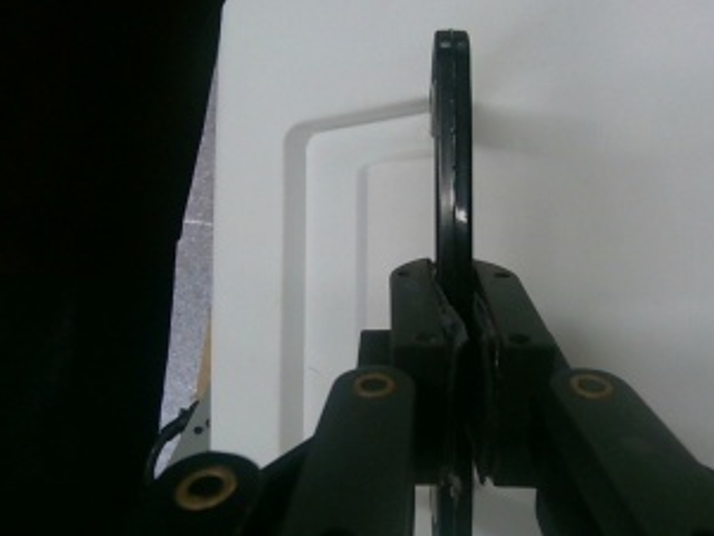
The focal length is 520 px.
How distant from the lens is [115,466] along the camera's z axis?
122.2 cm

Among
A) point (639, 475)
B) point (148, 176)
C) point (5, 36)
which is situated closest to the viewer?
point (639, 475)

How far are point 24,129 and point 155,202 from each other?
27.0 cm

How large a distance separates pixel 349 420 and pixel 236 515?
0.061ft

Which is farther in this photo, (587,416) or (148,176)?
(148,176)

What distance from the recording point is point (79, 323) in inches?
42.53

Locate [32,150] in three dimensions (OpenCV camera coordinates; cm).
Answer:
(-55.8, -20.2, 94.0)

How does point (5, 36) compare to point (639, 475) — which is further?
point (5, 36)

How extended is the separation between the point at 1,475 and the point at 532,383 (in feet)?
4.096

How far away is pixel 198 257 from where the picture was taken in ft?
4.214

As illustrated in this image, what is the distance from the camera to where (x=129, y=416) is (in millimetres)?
1218

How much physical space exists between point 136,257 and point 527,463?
3.826 ft

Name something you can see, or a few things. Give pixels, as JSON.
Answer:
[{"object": "black handle", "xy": [449, 143]}]

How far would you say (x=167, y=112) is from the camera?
3.600 feet

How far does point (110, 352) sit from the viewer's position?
114.7cm

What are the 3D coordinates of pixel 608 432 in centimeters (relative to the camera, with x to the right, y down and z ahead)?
(3.1, 2.0, 6.1)

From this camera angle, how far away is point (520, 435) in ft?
0.254

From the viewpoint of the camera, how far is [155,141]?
1.098m
